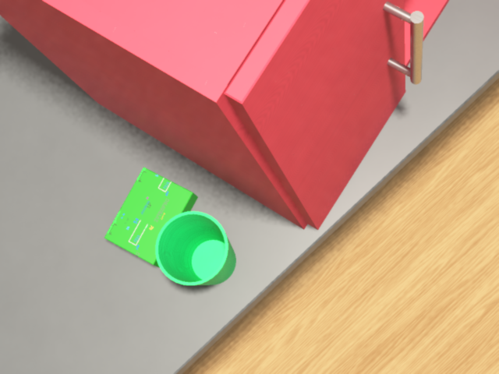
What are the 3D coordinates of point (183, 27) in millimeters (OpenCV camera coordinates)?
(-43, -103, 573)

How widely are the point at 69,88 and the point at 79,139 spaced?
0.225 ft

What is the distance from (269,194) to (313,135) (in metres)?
0.140

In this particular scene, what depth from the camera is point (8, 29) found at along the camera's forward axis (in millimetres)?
1143

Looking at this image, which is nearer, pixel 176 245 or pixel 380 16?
pixel 380 16

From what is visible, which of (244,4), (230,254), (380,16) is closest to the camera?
(244,4)

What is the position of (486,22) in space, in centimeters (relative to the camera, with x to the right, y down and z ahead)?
(27.7, -19.1, 103.3)

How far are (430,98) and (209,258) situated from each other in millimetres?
316

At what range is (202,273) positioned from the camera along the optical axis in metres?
1.024

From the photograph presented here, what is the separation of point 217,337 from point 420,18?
47.2 cm

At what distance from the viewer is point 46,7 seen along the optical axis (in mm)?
614

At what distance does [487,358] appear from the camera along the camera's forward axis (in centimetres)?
158.6

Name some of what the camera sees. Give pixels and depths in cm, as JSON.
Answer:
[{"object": "box", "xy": [148, 213], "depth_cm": 102.7}]

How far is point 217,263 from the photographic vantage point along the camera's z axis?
1024 millimetres

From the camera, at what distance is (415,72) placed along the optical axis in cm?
83.2

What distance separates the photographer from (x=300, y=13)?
562 mm

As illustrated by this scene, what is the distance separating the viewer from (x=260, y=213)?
3.385 ft

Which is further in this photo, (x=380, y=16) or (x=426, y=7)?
(x=426, y=7)
